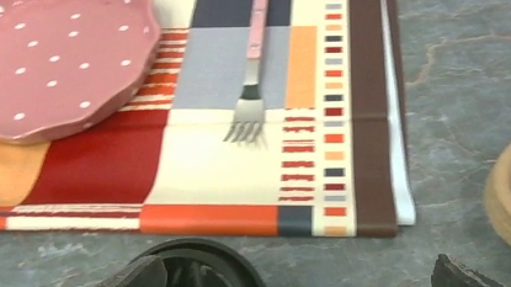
<question>Which direction, left or right, aligns the end effector with the pink dotted plate at x=33, y=64?</question>
<answer>left</answer>
<question>After a 30 in push forward along its pointing axis, is the end effector still shy of the pink dotted plate at x=33, y=64? (Y/N)</question>
<answer>N</answer>
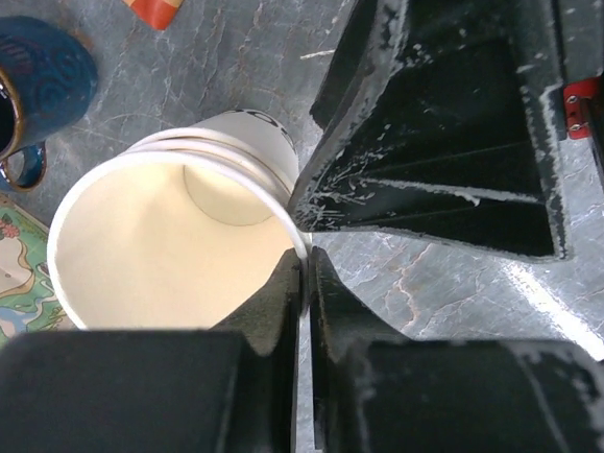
<question>Which direction, left or right, aligns the end effector with the paper cup at x=173, y=231?</question>
<answer>left</answer>
<question>After a 5 in push forward along its pointing axis, is the end effector still shy of the navy mug at x=34, y=76? (Y/N)</question>
<answer>N</answer>
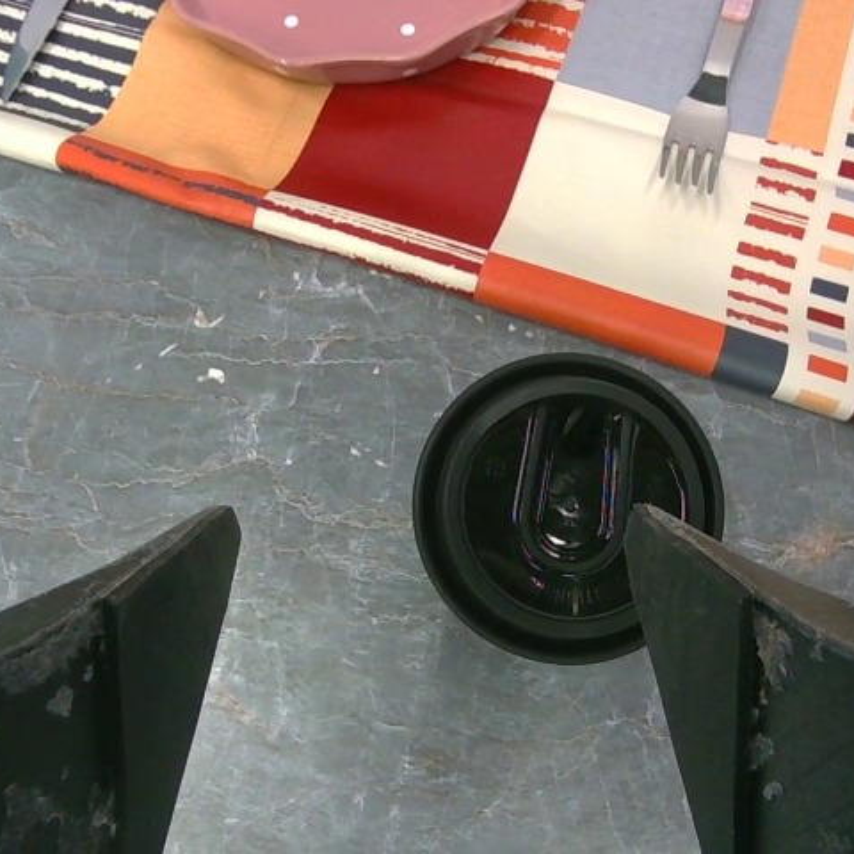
<question>Which direction, left or right, aligns the end effector with the pink dotted plate at x=310, y=40?</question>
<answer>left</answer>
<question>After a 19 in push forward along its pointing axis, is the end effector still shy of the pink dotted plate at x=310, y=40? (Y/N)</question>
<answer>N</answer>
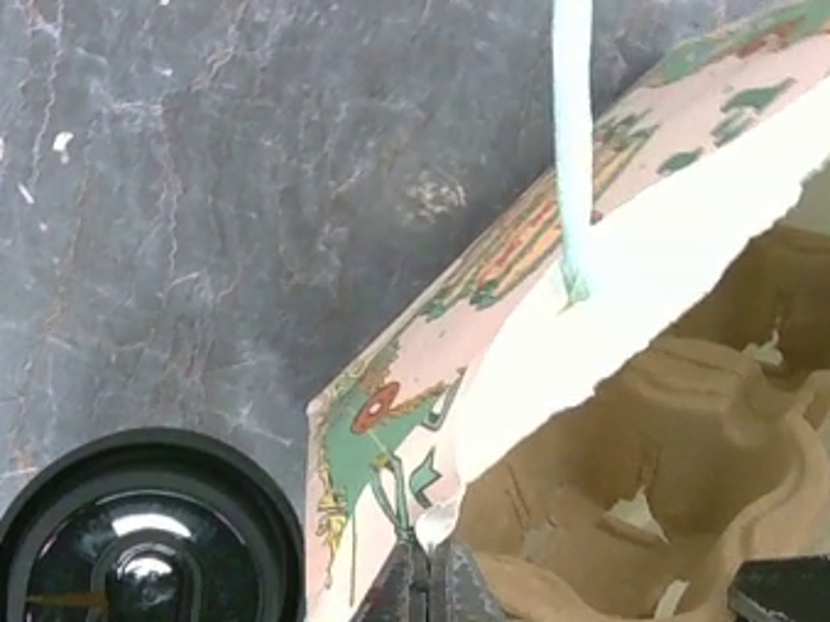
<question>Which direction, left or right, aligns the end effector with the black lid at x=140, y=588?</question>
<answer>left</answer>
<question>After a 1 in push forward along its pointing axis, is the end effector still shy of the black lid at x=140, y=588? (Y/N)</question>
<answer>Y</answer>
